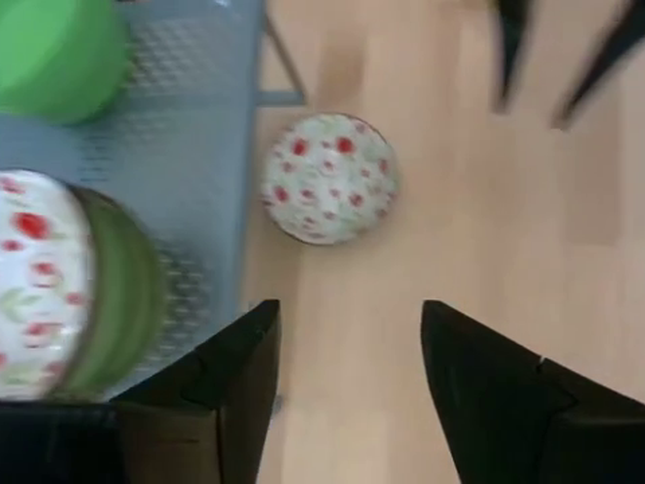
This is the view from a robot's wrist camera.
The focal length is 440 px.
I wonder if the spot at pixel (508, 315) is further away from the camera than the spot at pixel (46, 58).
yep

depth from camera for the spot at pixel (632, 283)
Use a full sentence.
Looking through the camera, the spot at pixel (632, 283) is about 15.0 inches away.

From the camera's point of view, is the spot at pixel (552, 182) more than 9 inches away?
yep

